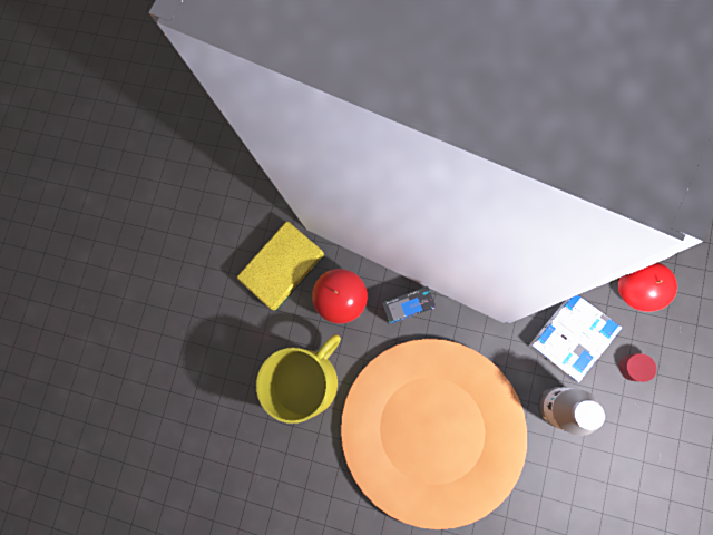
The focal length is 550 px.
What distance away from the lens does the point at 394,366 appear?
74.5 cm

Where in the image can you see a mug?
[298,382]

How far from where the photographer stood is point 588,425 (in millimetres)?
603

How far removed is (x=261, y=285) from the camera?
2.517ft

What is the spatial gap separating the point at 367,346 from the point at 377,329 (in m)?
0.027

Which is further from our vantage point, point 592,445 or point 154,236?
point 154,236

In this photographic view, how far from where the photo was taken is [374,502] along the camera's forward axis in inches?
28.05

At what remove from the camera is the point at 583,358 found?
71.0 centimetres

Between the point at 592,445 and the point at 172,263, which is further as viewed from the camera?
the point at 172,263

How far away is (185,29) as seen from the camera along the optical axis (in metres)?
0.313

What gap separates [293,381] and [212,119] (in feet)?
1.388

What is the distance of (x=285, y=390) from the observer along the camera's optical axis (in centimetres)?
76.0

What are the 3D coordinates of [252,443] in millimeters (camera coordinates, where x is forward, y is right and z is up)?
(755, -145, -244)

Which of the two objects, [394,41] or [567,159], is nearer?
[567,159]

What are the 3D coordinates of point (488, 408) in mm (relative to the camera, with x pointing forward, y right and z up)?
(729, 173, -186)

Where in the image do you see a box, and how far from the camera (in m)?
[408,304], 0.736 m

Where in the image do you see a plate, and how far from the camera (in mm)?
(433,434), 732 mm

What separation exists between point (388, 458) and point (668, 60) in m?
0.586

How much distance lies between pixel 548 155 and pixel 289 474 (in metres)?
0.603

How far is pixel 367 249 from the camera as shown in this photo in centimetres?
71.2

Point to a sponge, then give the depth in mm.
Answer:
(281, 265), 770 mm
